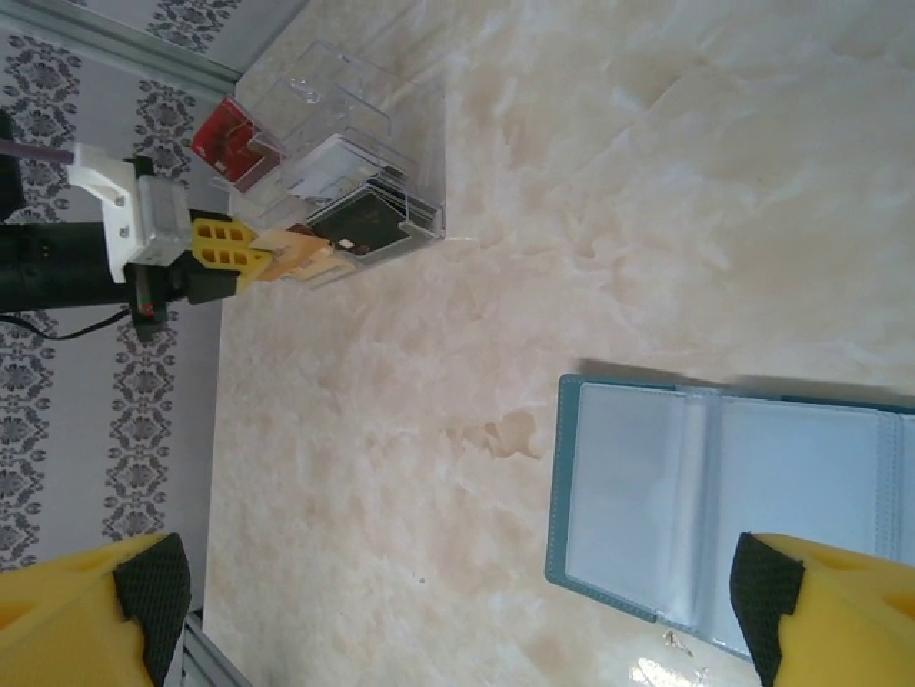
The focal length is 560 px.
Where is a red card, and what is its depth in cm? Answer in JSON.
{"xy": [229, 136], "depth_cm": 40.8}
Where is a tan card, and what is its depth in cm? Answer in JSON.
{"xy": [308, 256], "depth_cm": 45.2}
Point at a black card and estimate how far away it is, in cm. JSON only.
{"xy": [369, 219], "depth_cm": 38.2}
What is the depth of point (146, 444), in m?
0.715
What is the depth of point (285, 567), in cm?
52.7
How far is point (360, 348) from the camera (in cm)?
45.2
